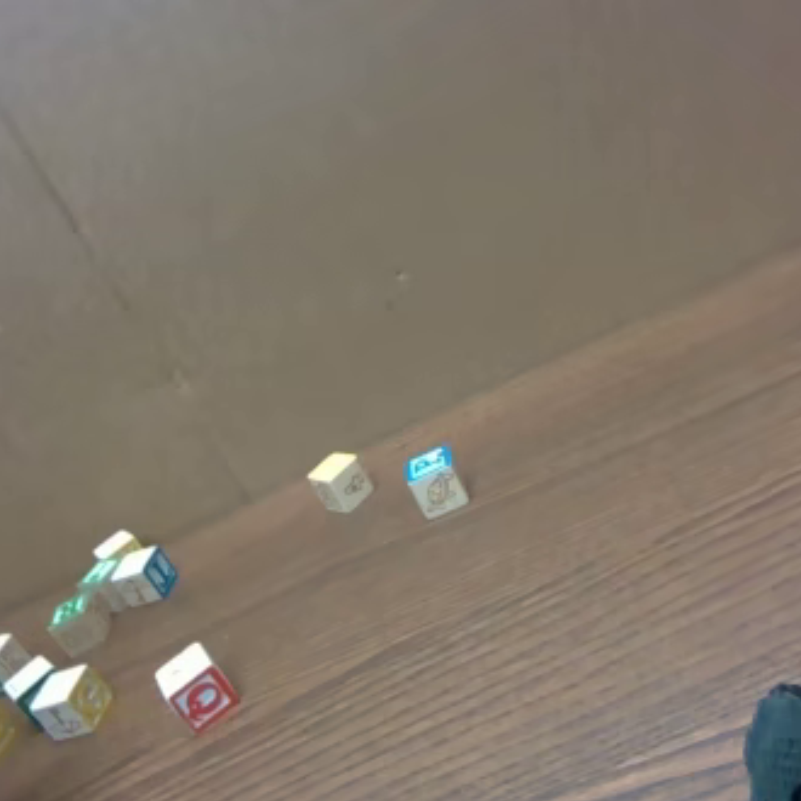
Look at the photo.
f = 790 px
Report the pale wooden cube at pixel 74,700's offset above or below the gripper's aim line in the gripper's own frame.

268 millimetres down

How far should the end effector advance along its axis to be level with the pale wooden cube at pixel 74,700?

around 286 millimetres

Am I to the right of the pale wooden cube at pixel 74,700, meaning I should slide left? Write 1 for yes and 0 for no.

1

